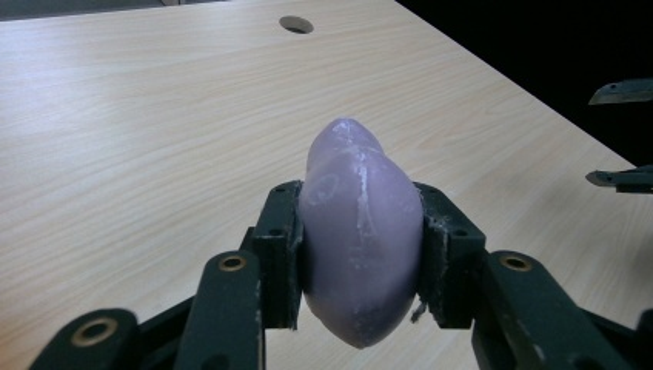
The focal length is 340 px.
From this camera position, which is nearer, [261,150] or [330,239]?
[330,239]

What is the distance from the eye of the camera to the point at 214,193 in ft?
0.884

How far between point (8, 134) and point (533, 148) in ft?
1.759

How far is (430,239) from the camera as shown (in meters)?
0.081

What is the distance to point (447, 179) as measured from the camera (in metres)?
0.346

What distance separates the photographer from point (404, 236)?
3.11 inches

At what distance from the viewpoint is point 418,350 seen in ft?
0.753

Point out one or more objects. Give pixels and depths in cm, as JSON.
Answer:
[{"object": "table", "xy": [156, 116], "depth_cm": 30.7}]

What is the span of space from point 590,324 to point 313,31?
0.495 meters

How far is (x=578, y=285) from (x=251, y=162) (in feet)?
1.030

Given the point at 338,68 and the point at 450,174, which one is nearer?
the point at 450,174

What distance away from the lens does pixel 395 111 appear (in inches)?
15.75

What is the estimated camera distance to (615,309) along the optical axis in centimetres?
29.2

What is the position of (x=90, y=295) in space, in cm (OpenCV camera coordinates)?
(-14.5, 6.8, 20.4)

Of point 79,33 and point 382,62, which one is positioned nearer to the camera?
point 79,33

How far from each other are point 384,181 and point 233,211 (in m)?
0.205

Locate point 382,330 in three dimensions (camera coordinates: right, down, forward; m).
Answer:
(0.014, 0.035, 0.080)

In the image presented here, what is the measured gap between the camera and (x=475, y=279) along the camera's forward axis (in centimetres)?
7.4
